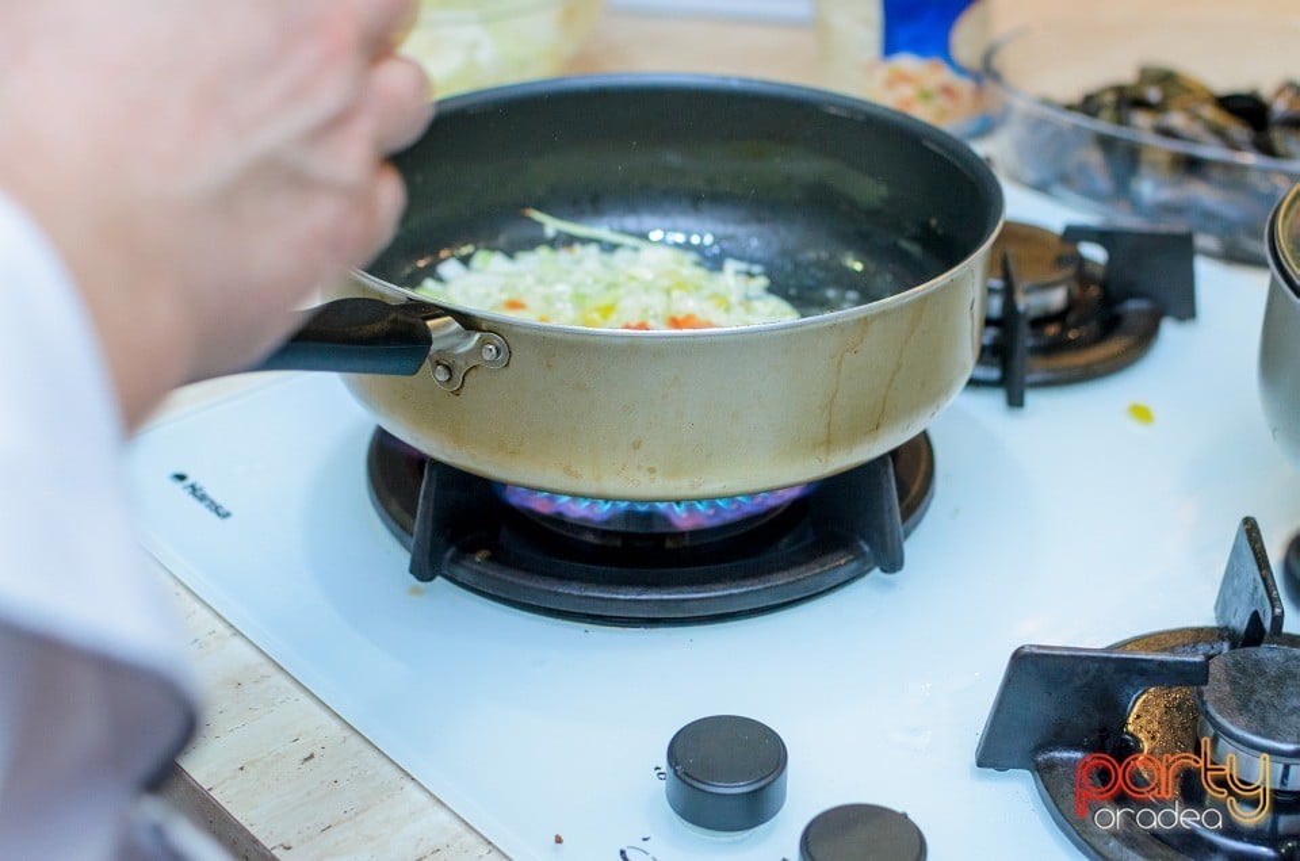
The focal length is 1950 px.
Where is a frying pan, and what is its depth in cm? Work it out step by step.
Pixel: (676, 390)
Opposite edges: (270, 363), (985, 255)
Size in pixels = √((985 − 270)² + (363 − 255)²) = 723 px
Physical size ≈ 26.7 cm
Depth = focal length × physical size / size in pixels = 1950 × 26.7 / 723 = 72.0 cm
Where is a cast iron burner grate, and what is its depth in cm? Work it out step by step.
Pixel: (647, 559)
Opposite edges: (392, 531), (899, 543)
Size in pixels = √((899 − 392)² + (543 − 531)²) = 507 px
Physical size ≈ 19.4 cm
Depth = focal length × physical size / size in pixels = 1950 × 19.4 / 507 = 74.6 cm
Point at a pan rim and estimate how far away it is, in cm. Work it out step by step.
Pixel: (748, 88)
Opposite edges: (352, 272), (991, 175)
Size in pixels = √((991 − 352)² + (272 − 175)²) = 646 px
Physical size ≈ 28.3 cm
Depth = focal length × physical size / size in pixels = 1950 × 28.3 / 646 = 85.4 cm
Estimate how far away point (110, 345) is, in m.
0.489
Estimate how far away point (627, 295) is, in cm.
84.7
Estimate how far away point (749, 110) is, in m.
0.888
